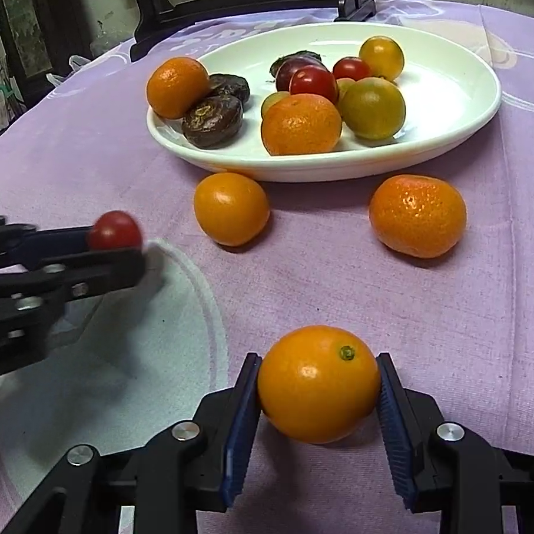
Planning a pinch grasp on the small orange fruit near x=318, y=382: how wide is it (centimeters)? No need to be exact. Answer in a sentence. The real-world width of the small orange fruit near x=318, y=382 is close to 4 cm.
What's the distance from my viewpoint to the small orange fruit near x=318, y=382 (centimeters)? No need to be exact. Answer in a sentence. The z-distance from the camera to the small orange fruit near x=318, y=382 is 9 cm.
